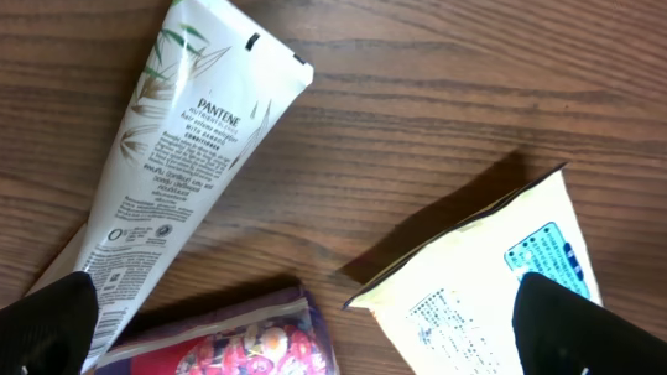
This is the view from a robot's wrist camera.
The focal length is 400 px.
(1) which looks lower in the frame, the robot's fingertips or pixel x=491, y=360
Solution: Pixel x=491, y=360.
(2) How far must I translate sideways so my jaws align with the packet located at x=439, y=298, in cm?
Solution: Right: 7.7 centimeters.
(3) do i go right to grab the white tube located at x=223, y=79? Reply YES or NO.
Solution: NO.
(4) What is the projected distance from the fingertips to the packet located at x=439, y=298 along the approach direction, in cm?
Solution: 8.9 centimeters.
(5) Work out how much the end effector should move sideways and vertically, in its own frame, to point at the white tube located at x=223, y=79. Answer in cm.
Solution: Left: 3.1 centimeters, up: 2.5 centimeters.
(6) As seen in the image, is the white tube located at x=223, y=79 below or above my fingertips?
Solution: Above.
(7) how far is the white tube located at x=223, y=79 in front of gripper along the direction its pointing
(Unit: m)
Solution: 0.095 meters.
